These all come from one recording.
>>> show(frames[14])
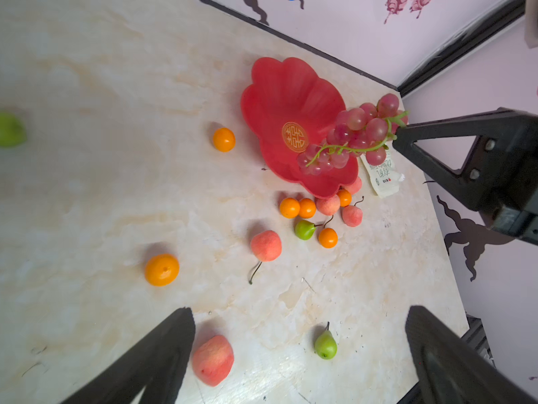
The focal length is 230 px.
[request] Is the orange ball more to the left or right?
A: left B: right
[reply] A
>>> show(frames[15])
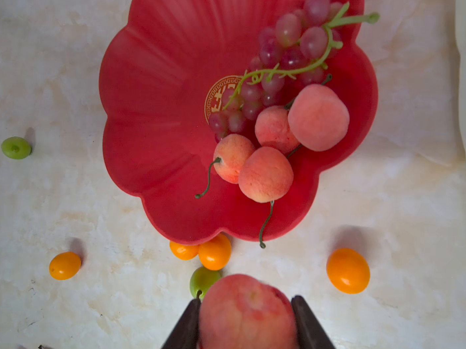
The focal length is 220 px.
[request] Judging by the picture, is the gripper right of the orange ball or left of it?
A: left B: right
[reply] A
